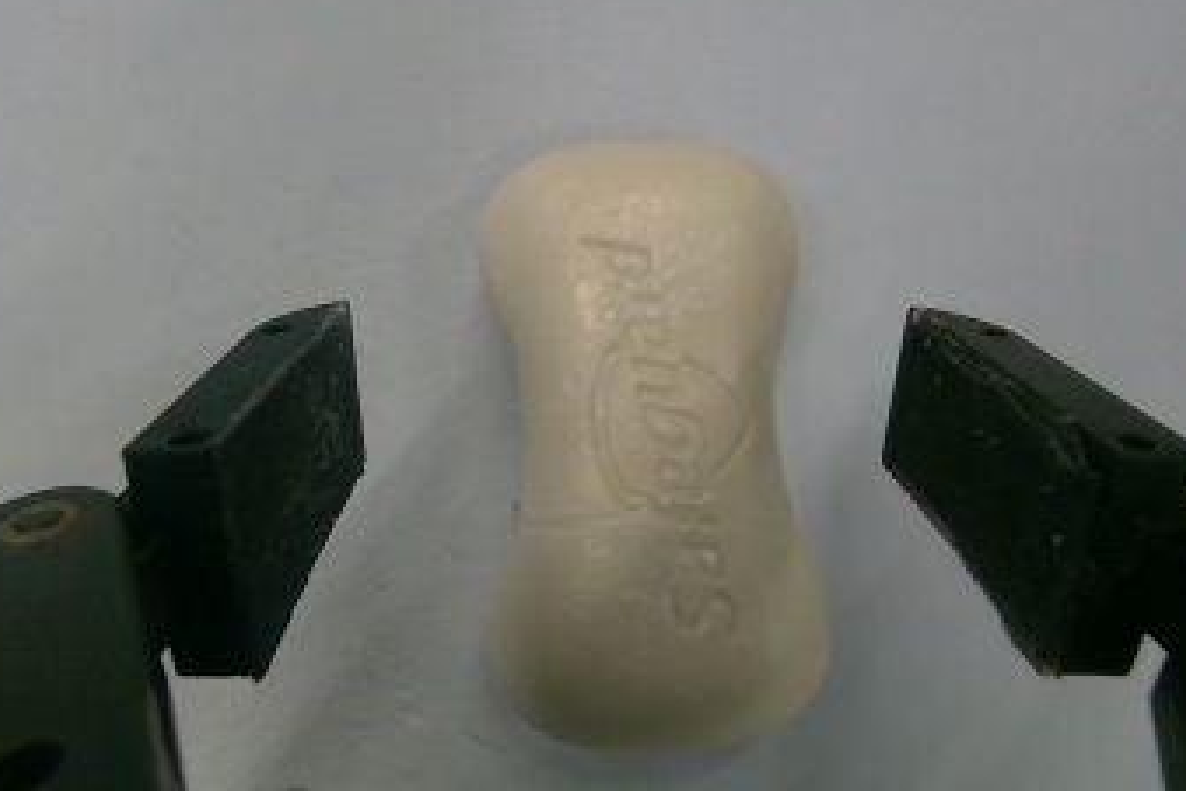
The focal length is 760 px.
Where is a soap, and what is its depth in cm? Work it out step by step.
Location: (655, 638)
Endpoints: (649, 144), (661, 746)
Apparent size = √((661 − 649)² + (746 − 144)²) = 602 px
Actual size ≈ 9.0 cm
Distance = focal length × actual size ÷ apparent size = 760 × 9.0 ÷ 602 = 11.4 cm
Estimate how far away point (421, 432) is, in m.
0.138
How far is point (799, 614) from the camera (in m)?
0.109
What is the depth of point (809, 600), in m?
0.111
